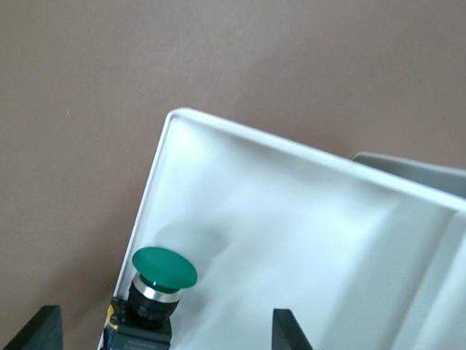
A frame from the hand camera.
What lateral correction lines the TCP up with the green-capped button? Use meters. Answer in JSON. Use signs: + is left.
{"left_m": 0.006}
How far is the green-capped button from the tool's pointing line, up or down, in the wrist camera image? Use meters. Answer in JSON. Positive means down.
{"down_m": -0.009}
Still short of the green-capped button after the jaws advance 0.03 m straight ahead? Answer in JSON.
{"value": true}
